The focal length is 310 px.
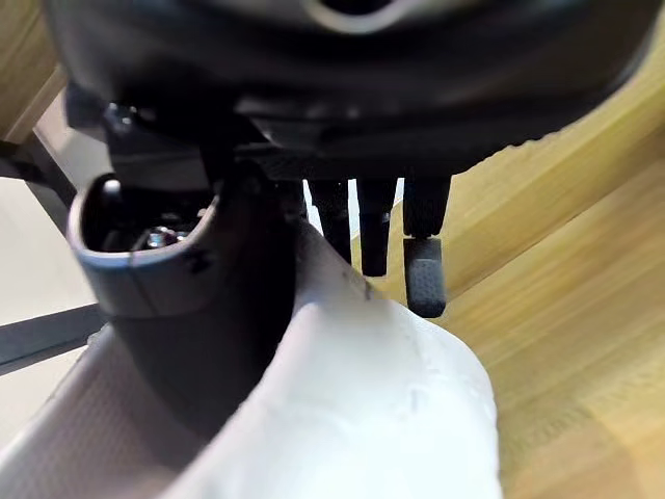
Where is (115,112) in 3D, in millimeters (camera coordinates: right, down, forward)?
(-36, -23, 51)

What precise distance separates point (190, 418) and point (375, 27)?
0.224 feet

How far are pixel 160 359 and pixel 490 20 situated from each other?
0.07 meters

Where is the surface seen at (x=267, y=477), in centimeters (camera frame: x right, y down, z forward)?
(-0.9, 2.8, 4.0)

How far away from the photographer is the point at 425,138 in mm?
60

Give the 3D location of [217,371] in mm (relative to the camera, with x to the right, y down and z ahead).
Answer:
(-21, 20, 54)

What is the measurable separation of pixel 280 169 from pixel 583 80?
0.189 feet

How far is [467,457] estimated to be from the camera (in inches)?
2.62

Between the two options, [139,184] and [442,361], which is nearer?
[139,184]

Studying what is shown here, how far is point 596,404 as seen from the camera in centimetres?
9.3

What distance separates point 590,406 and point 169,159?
5.02 inches

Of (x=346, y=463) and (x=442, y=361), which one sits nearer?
(x=346, y=463)

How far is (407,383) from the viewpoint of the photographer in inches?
2.45

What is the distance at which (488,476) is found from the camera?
2.82 inches

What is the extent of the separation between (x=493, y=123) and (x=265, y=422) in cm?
6.2

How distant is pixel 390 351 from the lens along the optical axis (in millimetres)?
64

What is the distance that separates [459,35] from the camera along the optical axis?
0.138 ft

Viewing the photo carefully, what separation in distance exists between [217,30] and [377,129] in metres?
0.03

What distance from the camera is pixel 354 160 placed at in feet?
0.23

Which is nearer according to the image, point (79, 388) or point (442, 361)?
point (79, 388)

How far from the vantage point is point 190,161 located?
5.3 cm
